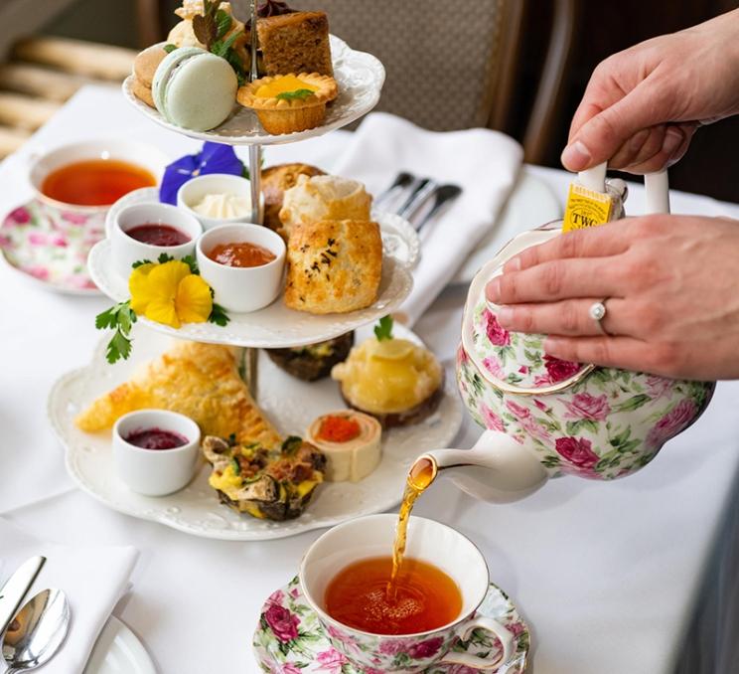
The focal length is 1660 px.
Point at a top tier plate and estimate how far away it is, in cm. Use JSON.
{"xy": [340, 112], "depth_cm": 101.8}
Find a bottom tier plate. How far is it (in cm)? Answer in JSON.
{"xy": [280, 410], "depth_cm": 116.8}
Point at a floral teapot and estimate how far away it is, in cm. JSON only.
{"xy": [557, 395], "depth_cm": 91.9}
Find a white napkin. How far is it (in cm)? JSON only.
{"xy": [441, 164], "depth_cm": 141.9}
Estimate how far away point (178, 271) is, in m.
1.036
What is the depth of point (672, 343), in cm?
87.9
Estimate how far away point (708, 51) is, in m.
1.031
